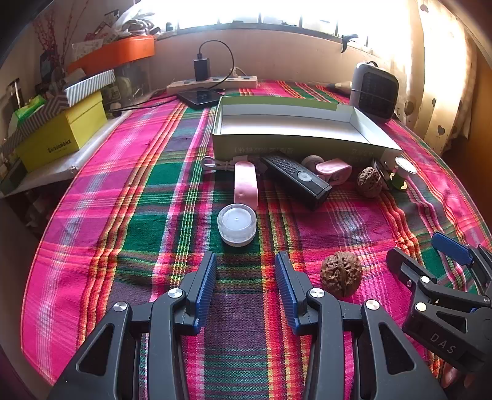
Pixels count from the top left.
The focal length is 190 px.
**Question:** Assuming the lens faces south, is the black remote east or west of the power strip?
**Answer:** west

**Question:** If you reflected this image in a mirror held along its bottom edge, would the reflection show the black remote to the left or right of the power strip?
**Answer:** right

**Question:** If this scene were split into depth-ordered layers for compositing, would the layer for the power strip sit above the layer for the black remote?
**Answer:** no

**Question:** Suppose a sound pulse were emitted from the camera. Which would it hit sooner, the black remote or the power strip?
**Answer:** the black remote

